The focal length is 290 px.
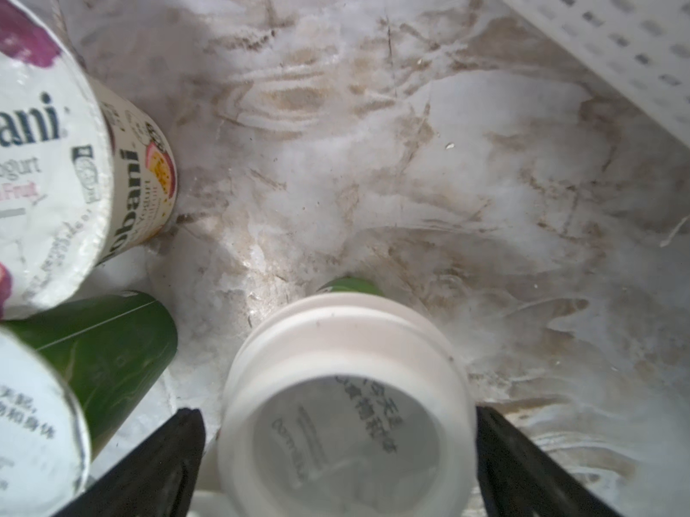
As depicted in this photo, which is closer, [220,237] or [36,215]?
[36,215]

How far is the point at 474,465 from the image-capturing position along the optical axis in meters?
0.072

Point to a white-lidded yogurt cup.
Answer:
[347,448]

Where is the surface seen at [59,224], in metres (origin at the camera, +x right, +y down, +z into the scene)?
(-0.089, -0.010, 0.088)

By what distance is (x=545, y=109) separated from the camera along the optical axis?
5.13 inches

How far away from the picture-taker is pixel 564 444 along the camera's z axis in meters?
0.159

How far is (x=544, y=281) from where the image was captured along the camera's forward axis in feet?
0.471

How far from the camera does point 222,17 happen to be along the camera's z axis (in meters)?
0.127

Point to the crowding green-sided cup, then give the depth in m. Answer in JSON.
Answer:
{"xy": [109, 340], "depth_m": 0.110}

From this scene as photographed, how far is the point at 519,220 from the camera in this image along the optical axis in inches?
5.47

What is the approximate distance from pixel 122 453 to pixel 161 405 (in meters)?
0.042

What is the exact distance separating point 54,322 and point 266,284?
0.079 m

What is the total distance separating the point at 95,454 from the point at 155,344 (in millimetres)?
46

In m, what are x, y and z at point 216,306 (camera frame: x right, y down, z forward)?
(-0.067, 0.023, 0.150)

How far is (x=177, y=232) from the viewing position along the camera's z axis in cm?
14.4

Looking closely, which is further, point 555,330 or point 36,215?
point 555,330

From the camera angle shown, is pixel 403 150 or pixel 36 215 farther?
pixel 403 150

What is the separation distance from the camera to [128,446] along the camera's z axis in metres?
0.167

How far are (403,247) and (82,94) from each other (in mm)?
126
